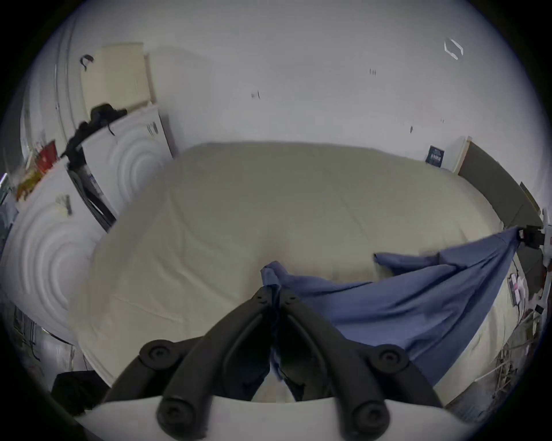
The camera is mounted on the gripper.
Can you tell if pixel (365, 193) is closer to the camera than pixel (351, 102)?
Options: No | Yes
Yes

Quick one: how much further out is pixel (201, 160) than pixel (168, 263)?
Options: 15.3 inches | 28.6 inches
15.3 inches

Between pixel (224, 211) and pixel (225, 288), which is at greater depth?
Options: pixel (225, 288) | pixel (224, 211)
pixel (224, 211)

